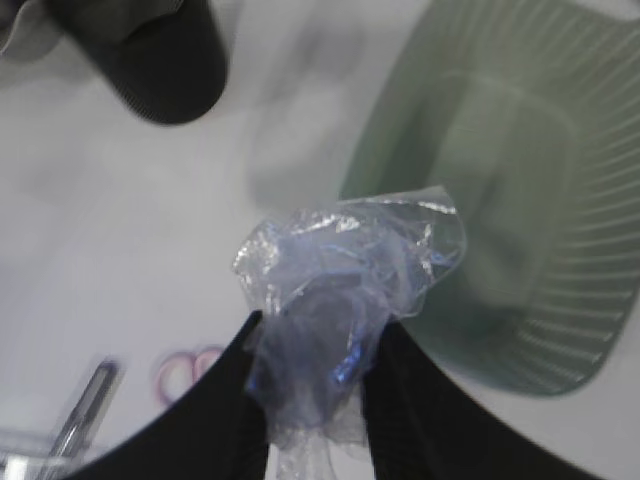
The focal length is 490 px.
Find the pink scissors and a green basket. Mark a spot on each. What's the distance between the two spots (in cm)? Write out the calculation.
Pink scissors: pixel (185, 373), depth ≈ 31.5 cm
Green basket: pixel (520, 230), depth ≈ 32.6 cm
Gap across the image ≈ 23.6 cm
Depth gap = 32.6 − 31.5 = 1.1 cm
Distance = √(gap across the image² + depth gap²) = √(23.6² + 1.1²) = 23.6 cm
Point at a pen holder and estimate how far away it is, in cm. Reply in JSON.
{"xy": [165, 60], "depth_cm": 28.9}
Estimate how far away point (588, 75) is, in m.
0.308
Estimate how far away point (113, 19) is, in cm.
25.3
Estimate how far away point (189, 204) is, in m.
0.335
